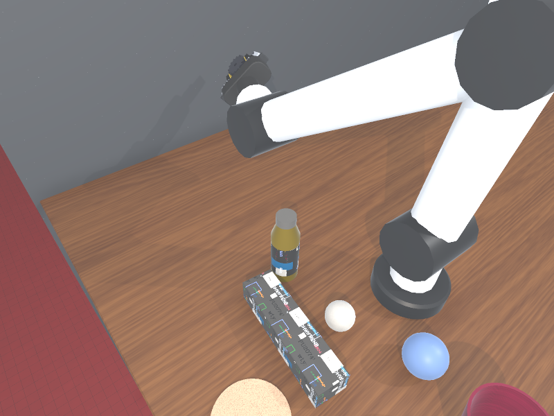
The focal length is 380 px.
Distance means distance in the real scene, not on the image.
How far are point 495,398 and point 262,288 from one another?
0.994 feet

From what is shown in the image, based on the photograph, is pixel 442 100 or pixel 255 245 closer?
pixel 442 100

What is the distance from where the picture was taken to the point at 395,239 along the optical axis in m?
0.497

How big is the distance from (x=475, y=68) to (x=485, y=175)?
0.381 feet

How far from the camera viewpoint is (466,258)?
0.638m

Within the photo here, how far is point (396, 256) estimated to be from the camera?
509 mm

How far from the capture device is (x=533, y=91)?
0.295 metres

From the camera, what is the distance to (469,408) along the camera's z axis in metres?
0.373

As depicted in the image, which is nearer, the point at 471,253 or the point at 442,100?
the point at 442,100

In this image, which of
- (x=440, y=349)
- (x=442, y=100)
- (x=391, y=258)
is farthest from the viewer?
(x=391, y=258)

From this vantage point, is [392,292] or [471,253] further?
[471,253]

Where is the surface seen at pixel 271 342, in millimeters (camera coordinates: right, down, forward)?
(-7, 186, 522)

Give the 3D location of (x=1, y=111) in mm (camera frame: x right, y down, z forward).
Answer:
(-452, -158, 616)

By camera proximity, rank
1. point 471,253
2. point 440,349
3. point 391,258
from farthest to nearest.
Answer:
1. point 471,253
2. point 391,258
3. point 440,349

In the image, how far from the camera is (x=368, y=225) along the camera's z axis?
0.694 meters

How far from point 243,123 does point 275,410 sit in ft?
1.312

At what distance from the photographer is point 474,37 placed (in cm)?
31.6

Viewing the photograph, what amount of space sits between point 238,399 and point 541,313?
0.458m

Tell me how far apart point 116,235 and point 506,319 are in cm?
64.4

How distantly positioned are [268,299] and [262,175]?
34.0 cm

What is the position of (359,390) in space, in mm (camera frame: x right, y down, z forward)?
(104, 231, 475)

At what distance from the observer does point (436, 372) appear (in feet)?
1.488

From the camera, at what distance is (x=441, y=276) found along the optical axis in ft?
1.853
